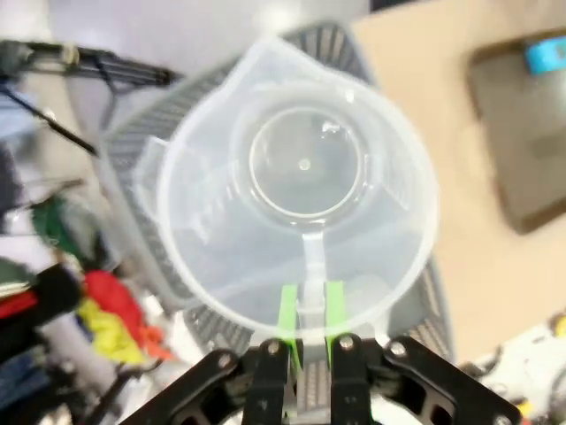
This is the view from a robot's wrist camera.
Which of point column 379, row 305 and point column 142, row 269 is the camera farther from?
point column 142, row 269

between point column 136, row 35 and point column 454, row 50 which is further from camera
point column 136, row 35

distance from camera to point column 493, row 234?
approx. 43.1 centimetres

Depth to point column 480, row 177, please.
approx. 41.2 centimetres

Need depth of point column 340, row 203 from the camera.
approx. 19.7 centimetres

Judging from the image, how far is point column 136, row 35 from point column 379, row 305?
approx. 164.4 centimetres

